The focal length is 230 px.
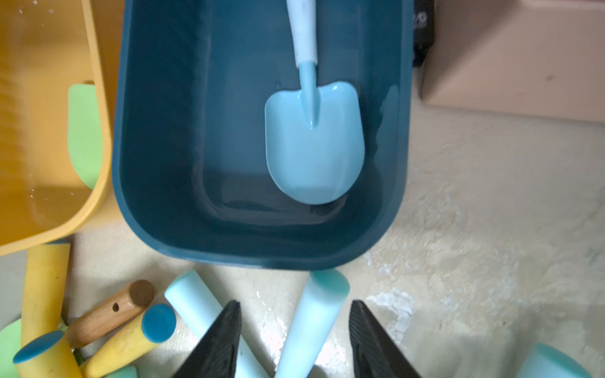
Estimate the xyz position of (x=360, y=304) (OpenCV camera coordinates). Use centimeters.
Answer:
(2.4, 4.4, 9.4)

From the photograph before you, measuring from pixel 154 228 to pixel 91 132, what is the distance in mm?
144

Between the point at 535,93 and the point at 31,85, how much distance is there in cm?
41.7

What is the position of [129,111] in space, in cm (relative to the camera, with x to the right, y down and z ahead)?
(-10.5, -4.4, 13.4)

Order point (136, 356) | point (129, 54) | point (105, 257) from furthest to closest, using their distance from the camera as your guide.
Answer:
1. point (105, 257)
2. point (136, 356)
3. point (129, 54)

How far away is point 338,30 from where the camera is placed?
0.601ft

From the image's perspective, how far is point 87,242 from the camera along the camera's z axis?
0.661 ft

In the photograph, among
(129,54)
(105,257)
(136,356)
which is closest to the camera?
(129,54)

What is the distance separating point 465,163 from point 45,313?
35.2 cm

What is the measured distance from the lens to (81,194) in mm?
201

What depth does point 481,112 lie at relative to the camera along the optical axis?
0.572 feet

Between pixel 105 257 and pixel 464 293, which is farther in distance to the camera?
pixel 105 257

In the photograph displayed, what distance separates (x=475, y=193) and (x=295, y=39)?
0.172 metres

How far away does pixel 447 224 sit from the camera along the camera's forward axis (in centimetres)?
17.2

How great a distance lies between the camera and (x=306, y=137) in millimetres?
165

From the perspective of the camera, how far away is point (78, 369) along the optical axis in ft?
0.564

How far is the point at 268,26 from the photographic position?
0.190 m

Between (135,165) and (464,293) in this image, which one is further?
(464,293)

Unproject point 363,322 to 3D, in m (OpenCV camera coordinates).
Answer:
(0.022, 0.046, 0.084)

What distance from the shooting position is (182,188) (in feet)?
0.562

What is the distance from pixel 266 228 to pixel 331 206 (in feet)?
0.171

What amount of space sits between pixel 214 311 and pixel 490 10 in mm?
230
